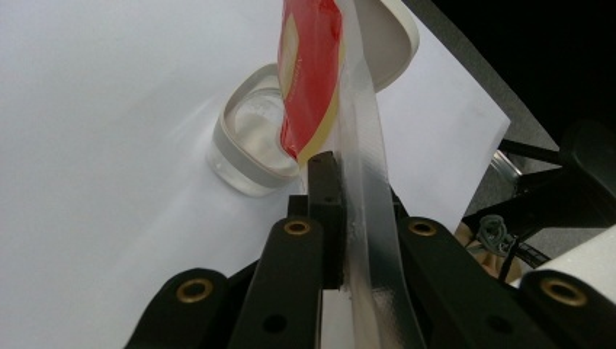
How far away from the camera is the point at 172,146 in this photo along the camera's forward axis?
0.28m

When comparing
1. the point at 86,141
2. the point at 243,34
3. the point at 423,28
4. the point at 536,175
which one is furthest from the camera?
the point at 536,175

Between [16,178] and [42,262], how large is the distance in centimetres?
6.7

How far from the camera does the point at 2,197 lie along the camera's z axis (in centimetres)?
23.1

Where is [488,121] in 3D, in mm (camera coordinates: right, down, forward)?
(257, -76, 447)

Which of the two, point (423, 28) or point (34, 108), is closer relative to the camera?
point (34, 108)

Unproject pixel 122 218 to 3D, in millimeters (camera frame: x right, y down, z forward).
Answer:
(-152, 36, 258)

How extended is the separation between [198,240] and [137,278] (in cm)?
5.4

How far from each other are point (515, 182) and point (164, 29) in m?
1.62

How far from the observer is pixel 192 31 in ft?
1.01

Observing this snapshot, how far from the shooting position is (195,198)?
28.1cm

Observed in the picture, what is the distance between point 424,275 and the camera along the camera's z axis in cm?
6.3

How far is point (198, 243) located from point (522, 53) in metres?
1.39

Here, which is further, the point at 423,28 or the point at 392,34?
the point at 423,28

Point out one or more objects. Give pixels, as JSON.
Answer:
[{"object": "open clear jar", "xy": [250, 149]}]

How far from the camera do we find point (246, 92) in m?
0.22

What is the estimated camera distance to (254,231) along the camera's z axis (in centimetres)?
29.6

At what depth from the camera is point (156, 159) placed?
0.904 feet
